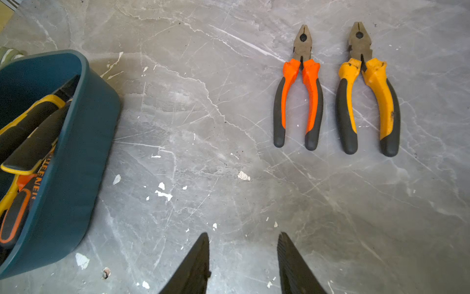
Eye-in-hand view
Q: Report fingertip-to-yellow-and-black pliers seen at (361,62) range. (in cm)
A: roughly 22.4 centimetres
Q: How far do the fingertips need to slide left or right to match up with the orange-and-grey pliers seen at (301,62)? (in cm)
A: 7.9 centimetres right
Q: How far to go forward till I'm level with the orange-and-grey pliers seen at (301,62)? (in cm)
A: roughly 18.1 centimetres
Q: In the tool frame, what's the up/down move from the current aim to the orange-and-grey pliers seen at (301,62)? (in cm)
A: 8.4 centimetres up
